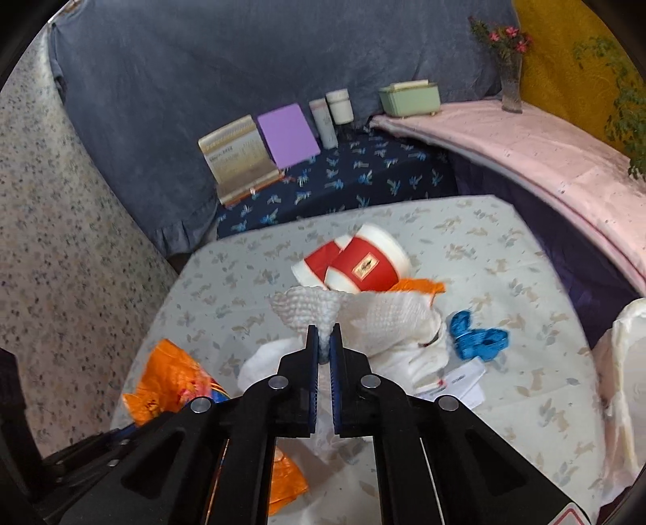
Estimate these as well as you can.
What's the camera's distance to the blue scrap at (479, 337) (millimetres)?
The depth is 193 mm.
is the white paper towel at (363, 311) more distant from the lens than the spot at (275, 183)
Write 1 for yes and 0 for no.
0
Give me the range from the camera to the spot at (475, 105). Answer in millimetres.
Approximately 703 mm.
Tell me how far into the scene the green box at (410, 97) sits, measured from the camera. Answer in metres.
Roughly 0.635 m from the viewpoint.
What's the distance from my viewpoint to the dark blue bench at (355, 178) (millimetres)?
613 mm, roughly.
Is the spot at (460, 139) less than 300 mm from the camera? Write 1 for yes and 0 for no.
0
